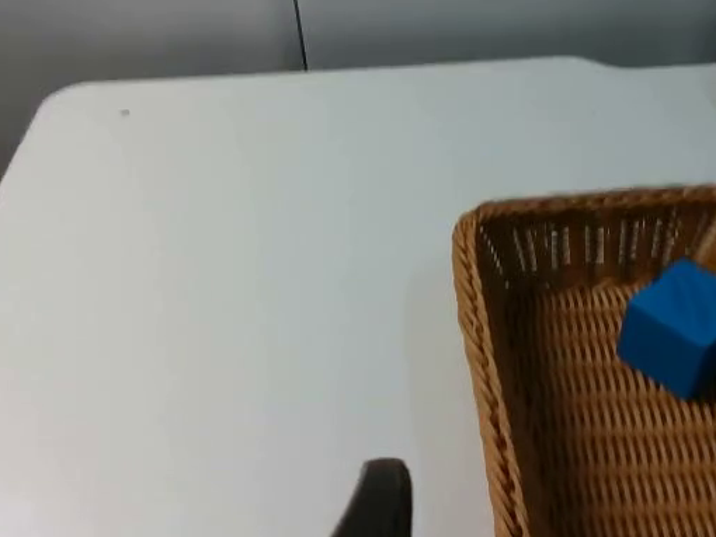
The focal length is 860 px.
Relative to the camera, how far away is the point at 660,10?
804mm

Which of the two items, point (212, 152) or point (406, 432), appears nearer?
point (406, 432)

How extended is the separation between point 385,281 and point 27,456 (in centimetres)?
24.9

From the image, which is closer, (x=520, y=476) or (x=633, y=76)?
(x=520, y=476)

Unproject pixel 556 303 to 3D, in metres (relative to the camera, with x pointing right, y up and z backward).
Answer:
(0.130, -0.023, -0.559)

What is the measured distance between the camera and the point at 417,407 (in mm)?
515

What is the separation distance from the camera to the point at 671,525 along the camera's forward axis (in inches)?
17.15

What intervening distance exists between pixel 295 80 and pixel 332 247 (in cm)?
24.6

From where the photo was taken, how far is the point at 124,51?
2.893 feet

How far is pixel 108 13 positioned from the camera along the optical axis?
0.851m

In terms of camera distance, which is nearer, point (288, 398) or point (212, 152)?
point (288, 398)

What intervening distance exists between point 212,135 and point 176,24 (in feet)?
0.538

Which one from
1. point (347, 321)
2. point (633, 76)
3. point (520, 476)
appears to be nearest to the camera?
point (520, 476)

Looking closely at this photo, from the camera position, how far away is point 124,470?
503 mm

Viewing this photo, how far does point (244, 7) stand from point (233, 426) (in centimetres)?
46.9

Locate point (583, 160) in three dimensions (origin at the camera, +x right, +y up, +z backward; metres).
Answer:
(0.180, 0.086, -0.682)

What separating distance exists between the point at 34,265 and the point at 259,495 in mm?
276

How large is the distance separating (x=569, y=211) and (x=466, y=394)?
5.24 inches

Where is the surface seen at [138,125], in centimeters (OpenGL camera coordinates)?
(-19.4, 12.7, -77.6)

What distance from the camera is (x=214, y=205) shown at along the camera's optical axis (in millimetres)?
682

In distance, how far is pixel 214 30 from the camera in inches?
33.65

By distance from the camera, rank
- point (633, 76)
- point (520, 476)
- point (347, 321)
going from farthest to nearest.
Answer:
point (633, 76) > point (347, 321) > point (520, 476)

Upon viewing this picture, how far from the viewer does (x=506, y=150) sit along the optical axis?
2.299 ft
